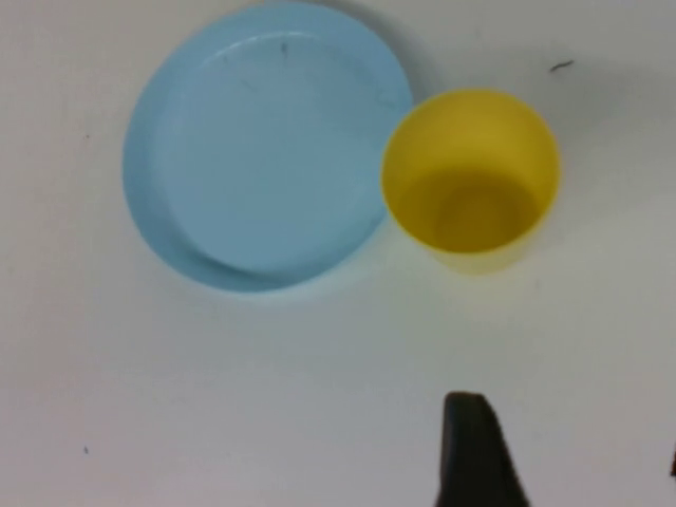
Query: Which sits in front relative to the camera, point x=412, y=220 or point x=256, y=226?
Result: point x=412, y=220
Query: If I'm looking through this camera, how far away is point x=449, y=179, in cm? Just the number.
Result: 35.9
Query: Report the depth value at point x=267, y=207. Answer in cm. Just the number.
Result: 40.2
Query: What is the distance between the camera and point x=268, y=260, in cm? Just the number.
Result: 39.4
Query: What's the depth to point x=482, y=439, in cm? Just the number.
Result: 9.3
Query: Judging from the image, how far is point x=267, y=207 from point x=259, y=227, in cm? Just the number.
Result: 1.4
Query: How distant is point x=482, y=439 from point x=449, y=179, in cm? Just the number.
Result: 27.9
